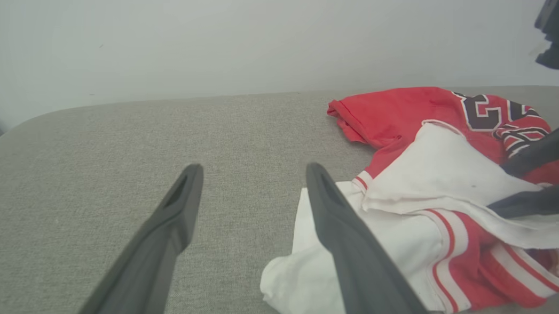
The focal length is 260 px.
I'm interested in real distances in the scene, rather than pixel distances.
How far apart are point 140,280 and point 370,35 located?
2.137 feet

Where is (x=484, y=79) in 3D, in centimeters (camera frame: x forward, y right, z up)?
(69.5, 54.1, 20.5)

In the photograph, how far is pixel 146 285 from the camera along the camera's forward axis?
61 mm

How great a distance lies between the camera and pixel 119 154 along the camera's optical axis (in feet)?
0.929

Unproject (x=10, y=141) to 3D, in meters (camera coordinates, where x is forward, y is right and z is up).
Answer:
(0.316, -0.366, 0.022)

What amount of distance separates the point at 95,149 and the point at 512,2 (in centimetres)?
87.8

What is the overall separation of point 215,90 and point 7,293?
1.696ft

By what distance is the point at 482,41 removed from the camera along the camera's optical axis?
63.2 cm

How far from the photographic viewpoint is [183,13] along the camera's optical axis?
0.502 meters

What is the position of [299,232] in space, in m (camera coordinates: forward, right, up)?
(0.211, 0.016, -0.061)

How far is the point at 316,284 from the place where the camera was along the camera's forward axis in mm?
175

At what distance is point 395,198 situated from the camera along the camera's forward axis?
20.8cm

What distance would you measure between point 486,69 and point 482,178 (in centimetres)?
65.1

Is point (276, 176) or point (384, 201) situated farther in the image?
point (276, 176)

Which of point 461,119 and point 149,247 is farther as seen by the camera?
point 461,119

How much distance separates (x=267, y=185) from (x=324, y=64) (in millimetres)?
452

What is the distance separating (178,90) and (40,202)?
42.3 centimetres

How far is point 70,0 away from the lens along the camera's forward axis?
1.491ft

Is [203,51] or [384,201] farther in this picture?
[203,51]

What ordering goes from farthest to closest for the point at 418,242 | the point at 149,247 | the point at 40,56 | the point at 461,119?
the point at 40,56 > the point at 461,119 > the point at 418,242 > the point at 149,247

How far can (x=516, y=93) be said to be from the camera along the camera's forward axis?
0.467 metres

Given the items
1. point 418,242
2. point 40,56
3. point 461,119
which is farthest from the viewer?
point 40,56

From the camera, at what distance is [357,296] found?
0.062 meters
